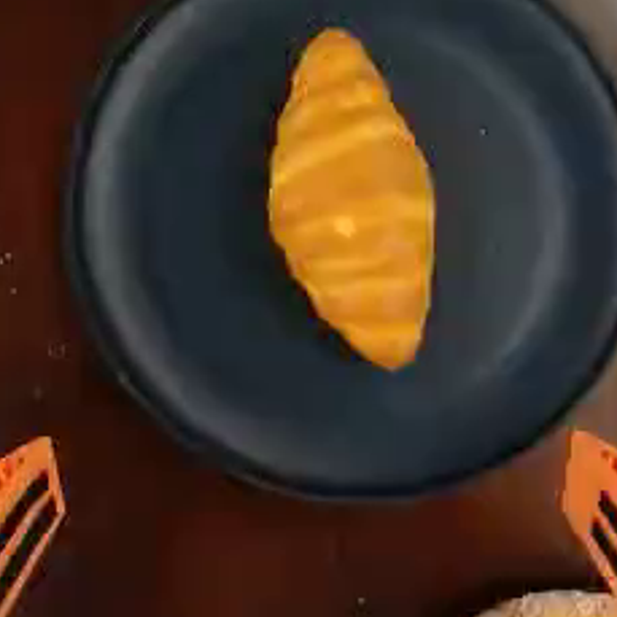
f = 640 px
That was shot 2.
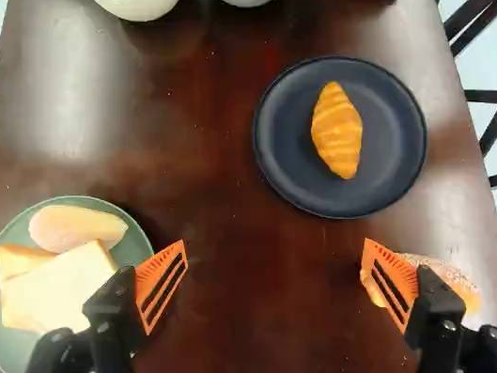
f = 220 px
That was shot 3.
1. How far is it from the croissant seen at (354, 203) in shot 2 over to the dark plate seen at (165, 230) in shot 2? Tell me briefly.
It comes to 3.6in.
